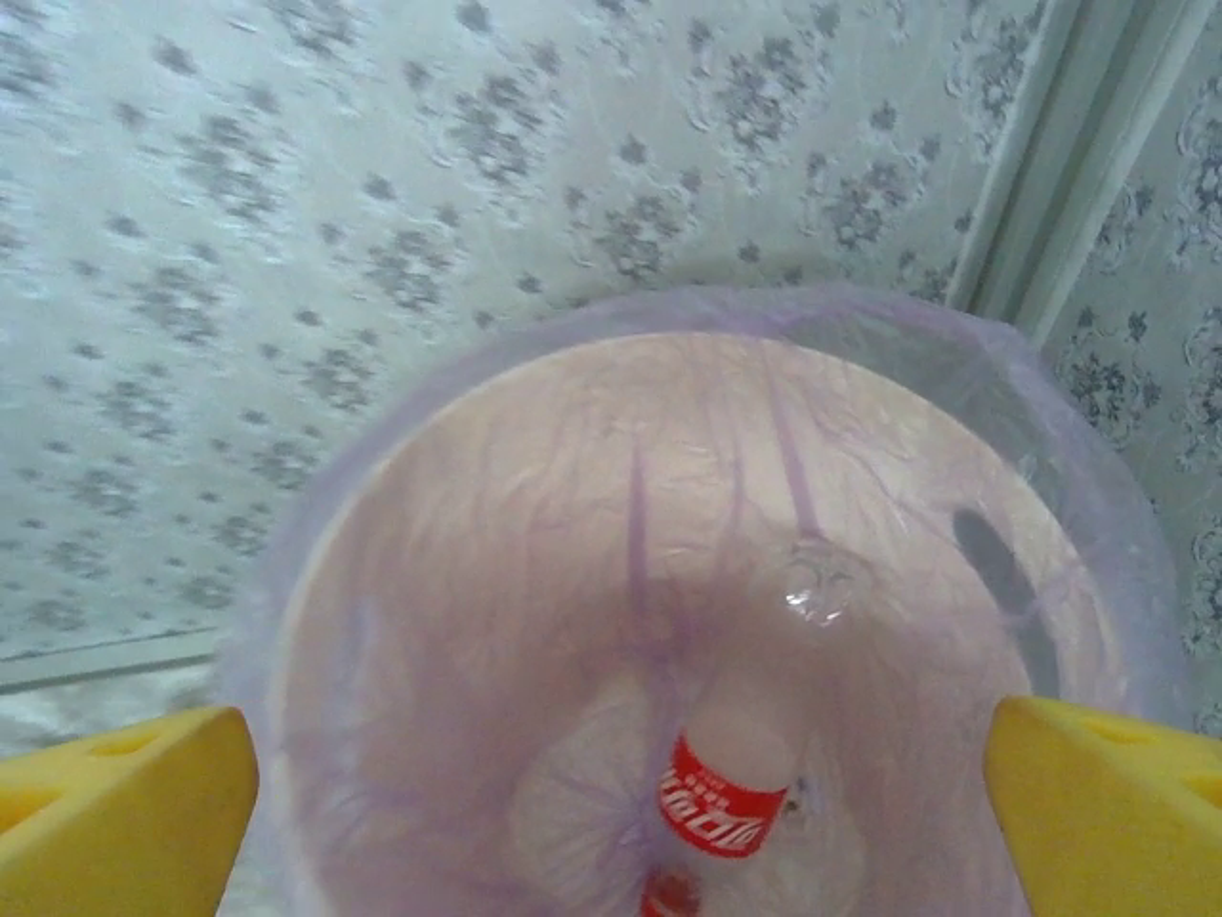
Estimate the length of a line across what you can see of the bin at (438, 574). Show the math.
True size ≈ 28.0 cm
Opposite edges: (254, 601), (1173, 601)
Size in pixels = 1173 - 254 = 919 px
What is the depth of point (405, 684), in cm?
31.8
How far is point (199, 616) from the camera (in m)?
0.591
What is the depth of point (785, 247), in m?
0.388
